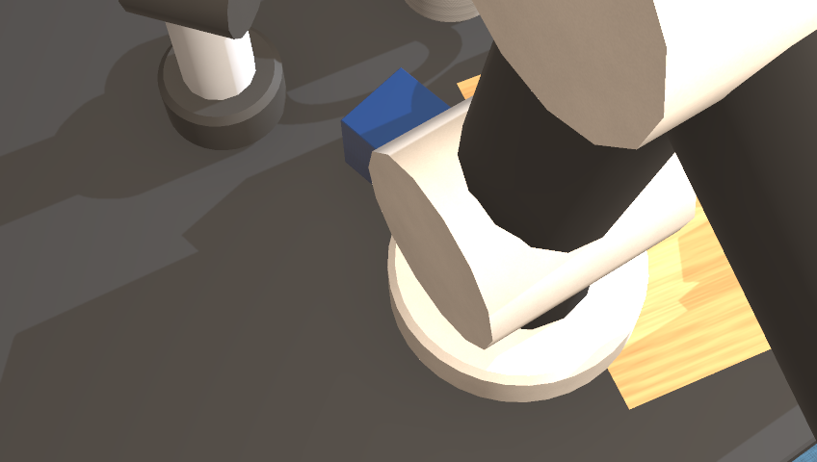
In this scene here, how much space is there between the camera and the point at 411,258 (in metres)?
0.61

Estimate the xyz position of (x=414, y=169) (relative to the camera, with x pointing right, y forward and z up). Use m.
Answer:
(0.003, 0.540, 0.027)

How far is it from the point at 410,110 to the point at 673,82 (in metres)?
0.40

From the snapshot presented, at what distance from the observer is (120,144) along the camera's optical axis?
2.403ft

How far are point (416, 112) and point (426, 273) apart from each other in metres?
0.12

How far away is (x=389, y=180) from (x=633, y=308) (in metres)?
0.16

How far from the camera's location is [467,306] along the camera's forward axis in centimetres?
56.5

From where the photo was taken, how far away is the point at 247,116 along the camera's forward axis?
0.70m

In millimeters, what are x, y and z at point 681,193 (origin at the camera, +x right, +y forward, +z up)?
(124, 562, 17)

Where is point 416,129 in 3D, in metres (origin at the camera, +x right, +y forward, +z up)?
(0.004, 0.575, 0.047)

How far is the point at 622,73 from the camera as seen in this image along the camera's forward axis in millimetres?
310

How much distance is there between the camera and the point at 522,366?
63.2cm

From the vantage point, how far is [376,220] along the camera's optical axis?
70.9cm

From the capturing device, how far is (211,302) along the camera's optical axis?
27.06 inches

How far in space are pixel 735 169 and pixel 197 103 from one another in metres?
0.42

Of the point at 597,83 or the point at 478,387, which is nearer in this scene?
the point at 597,83

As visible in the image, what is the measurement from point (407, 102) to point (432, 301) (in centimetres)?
11.6

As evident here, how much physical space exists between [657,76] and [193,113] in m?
0.45

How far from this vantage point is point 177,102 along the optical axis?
0.70 meters

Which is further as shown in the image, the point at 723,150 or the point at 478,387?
the point at 478,387

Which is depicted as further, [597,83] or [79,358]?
[79,358]
